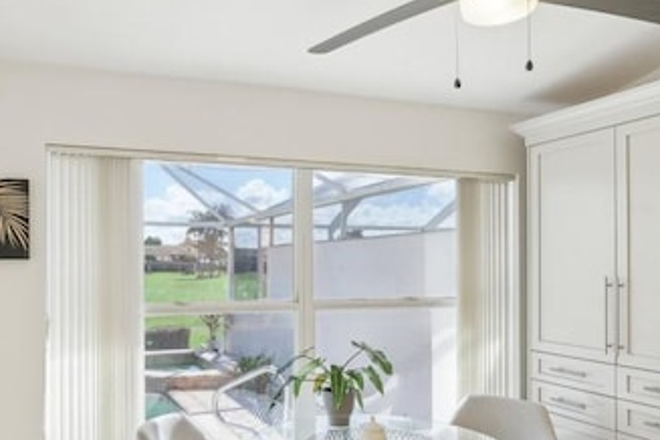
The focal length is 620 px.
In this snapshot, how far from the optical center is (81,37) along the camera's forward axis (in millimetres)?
2461

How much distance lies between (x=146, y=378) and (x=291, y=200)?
1.19m

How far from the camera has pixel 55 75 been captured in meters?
2.65

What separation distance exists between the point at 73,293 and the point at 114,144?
711 millimetres

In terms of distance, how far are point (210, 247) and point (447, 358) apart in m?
1.60

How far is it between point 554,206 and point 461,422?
123 cm

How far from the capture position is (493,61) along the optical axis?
10.4 ft

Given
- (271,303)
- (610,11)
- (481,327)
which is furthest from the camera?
(481,327)

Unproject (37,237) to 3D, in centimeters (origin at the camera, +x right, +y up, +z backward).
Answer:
(-128, -7, -255)

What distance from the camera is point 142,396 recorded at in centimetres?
283

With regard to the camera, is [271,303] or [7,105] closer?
[7,105]

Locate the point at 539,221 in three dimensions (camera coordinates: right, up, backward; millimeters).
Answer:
(1101, -17, -3562)

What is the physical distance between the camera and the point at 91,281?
8.93 feet

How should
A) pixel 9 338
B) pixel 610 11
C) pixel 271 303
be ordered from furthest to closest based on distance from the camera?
pixel 271 303 > pixel 9 338 > pixel 610 11

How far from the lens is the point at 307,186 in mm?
3319

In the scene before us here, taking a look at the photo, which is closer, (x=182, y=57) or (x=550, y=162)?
(x=182, y=57)

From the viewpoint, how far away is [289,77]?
120 inches

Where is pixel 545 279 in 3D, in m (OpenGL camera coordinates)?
(1.12, -0.33, -3.51)

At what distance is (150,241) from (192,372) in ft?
2.27

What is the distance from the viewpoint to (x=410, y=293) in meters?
3.67

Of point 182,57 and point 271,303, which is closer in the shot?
point 182,57

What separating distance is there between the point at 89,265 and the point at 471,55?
2024 mm

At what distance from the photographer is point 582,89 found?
3625 mm
